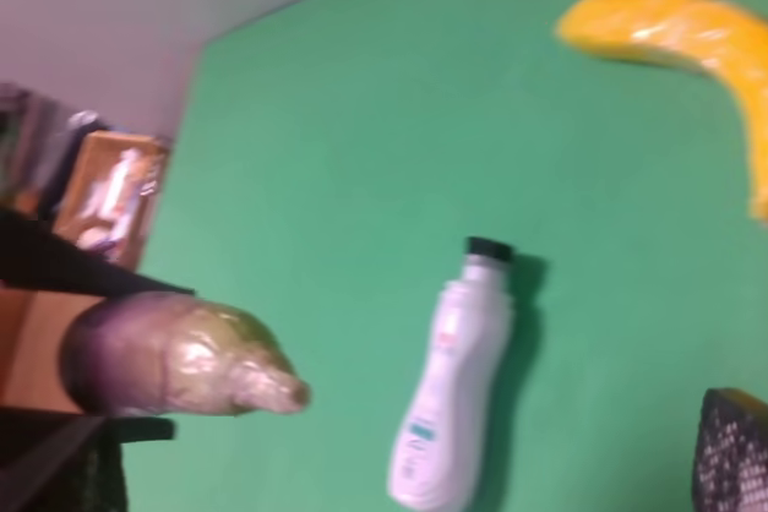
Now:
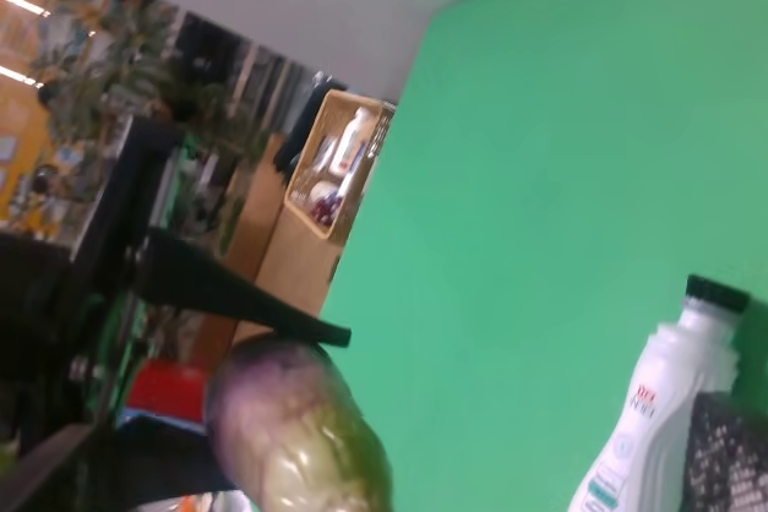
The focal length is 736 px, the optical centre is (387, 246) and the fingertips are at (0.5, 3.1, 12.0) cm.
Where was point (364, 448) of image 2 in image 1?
[254, 322]
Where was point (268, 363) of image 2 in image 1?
[136, 299]
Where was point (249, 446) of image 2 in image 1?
[145, 348]
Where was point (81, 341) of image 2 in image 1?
out of view
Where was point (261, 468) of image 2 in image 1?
[163, 358]
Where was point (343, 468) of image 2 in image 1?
[242, 334]
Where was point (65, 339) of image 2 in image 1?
out of view
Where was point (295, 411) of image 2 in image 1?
[184, 311]
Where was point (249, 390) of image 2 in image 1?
[129, 315]
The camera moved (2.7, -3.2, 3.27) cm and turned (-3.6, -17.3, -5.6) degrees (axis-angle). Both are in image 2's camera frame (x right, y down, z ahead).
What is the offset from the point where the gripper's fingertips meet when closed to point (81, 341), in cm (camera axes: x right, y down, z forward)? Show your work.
In image 1: out of view, so can't triangulate
Estimated depth ~ 23.1 cm
Right of the camera = (x - centre x) * depth / focal length = (81 - 387) * 23.1 / 736 = -9.6 cm
Down from the camera = (y - centre y) * depth / focal length = (341 - 246) * 23.1 / 736 = 3.0 cm
From the fingertips = (right, down, depth) - fingertips = (-9.6, 3.0, 23.1) - (0.5, 3.1, 12.0) = (-10.1, -0.1, 11.1) cm
Between the fingers? no
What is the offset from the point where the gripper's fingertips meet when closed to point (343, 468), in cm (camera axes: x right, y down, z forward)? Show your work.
In image 1: (242, 334)
Lens distortion: small
With the camera's turn undone = (242, 334) rotated by (3.6, 17.3, 5.6) degrees = (461, 283)
Shift in y = 283 - 468 = -185 px
Pixels from centre = 283 - 246 = 37 px
Depth = (focal length * move down - pixels from centre * move ahead) / shift = (736 * (-3.2) - 37 * 3.27) / (-185) = (-2355.2 - 120.99) / (-185) = -2476.19 / (-185) = 13.4 cm
Right of the camera = (x - centre x) * depth / focal length = (343 - 387) * 13.4 / 736 = -0.8 cm
Down from the camera = (y - centre y) * depth / focal length = (468 - 246) * 13.4 / 736 = 4.0 cm
From the fingertips = (right, down, depth) - fingertips = (-0.8, 4.0, 13.4) - (0.5, 3.1, 12.0) = (-1.3, 0.9, 1.4) cm
Between the fingers? maybe
